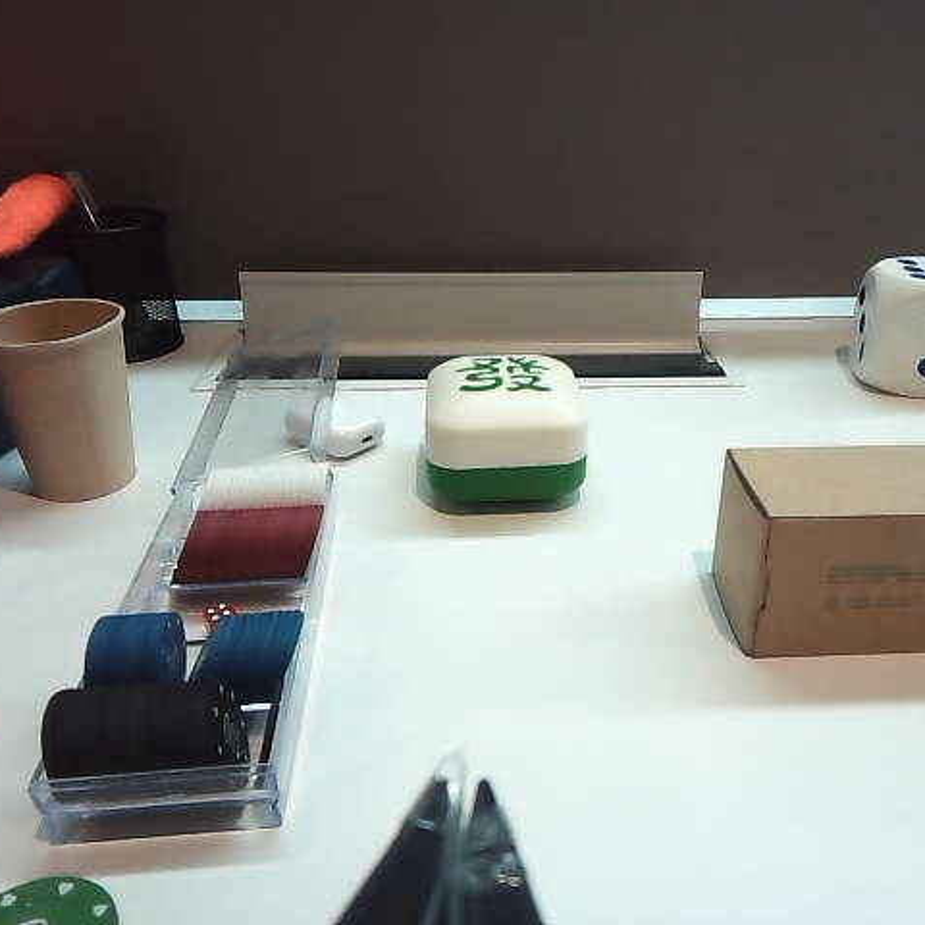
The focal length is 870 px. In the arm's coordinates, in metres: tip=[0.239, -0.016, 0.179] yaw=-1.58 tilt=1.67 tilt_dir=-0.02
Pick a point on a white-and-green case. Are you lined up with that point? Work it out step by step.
White-and-green case: pixel (509, 430)
Going straight down, the gripper lands: below the picture
Offset right in the picture ≈ -0.010 m
Offset up in the picture ≈ 0.344 m
Picture right, in the arm's axes = (cos(yaw), sin(yaw)) = (cos(-1.58), sin(-1.58)) = (-0.009, -1.000)
Picture up, in the arm's axes = (-sin(yaw), cos(yaw)) = (1.000, -0.009)
Move = offset right · picture right + offset up · picture up = -0.010 · (-0.009, -1.000) + 0.344 · (1.000, -0.009) = (0.344, 0.007) m
Target = tip + move = (0.239, -0.016) + (0.344, 0.007) = (0.583, -0.009) m
Length of the move = √(0.344² + 0.007²) = 0.344 m
Lined up (within 0.02 m)? 0.344 ≥ 0.02, so no
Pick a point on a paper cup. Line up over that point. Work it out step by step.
Paper cup: pixel (54, 396)
Going straight down, the gripper lands: below the picture
Offset right in the picture ≈ -0.241 m
Offset up in the picture ≈ 0.354 m
Picture right, in the arm's axes = (cos(yaw), sin(yaw)) = (cos(-1.58), sin(-1.58)) = (-0.009, -1.000)
Picture up, in the arm's axes = (-sin(yaw), cos(yaw)) = (1.000, -0.009)
Move = offset right · picture right + offset up · picture up = -0.241 · (-0.009, -1.000) + 0.354 · (1.000, -0.009) = (0.356, 0.238) m
Target = tip + move = (0.239, -0.016) + (0.356, 0.238) = (0.595, 0.222) m
Length of the move = √(0.356² + 0.238²) = 0.428 m
Lined up before moving (within 0.02 m)? 0.428 ≥ 0.02, so no
